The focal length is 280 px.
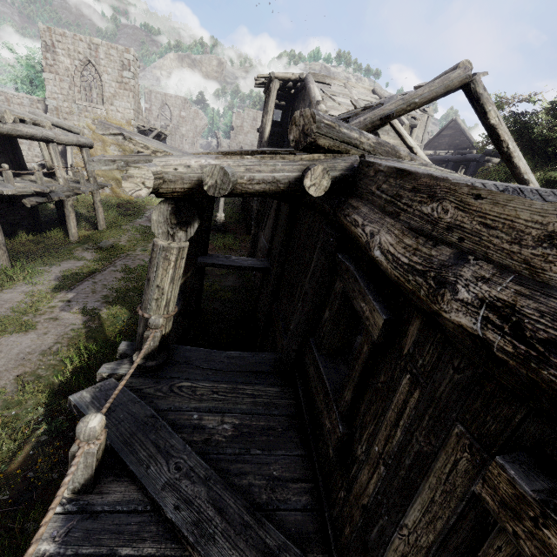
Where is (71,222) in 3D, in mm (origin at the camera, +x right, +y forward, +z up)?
(-10431, 14055, 2833)

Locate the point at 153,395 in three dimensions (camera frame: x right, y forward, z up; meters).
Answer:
(-1.56, 3.47, -1.46)

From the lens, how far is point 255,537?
2.23 meters

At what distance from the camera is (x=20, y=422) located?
4.95 meters

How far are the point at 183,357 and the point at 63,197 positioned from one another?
1250 centimetres

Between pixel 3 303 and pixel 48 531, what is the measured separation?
8540 mm

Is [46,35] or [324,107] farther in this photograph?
[46,35]

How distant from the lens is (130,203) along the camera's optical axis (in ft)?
79.3

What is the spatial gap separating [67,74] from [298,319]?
92.8 ft

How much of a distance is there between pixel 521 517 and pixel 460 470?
422mm

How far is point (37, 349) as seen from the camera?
6.51 m

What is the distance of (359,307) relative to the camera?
2.51 meters

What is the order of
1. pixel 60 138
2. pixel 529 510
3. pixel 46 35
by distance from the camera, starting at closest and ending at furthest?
1. pixel 529 510
2. pixel 60 138
3. pixel 46 35

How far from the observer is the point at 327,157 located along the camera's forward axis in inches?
133

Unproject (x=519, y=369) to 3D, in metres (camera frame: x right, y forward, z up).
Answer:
(0.94, 1.08, -0.35)

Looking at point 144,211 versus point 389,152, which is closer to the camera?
point 389,152

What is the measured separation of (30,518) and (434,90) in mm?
11731

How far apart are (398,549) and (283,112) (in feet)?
92.3

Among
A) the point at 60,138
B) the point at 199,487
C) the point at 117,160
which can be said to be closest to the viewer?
the point at 199,487

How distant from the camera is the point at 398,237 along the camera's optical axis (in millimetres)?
2088

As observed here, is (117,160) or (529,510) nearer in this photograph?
(529,510)

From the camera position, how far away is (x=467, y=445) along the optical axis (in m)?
1.35

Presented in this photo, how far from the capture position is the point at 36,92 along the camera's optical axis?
2602cm
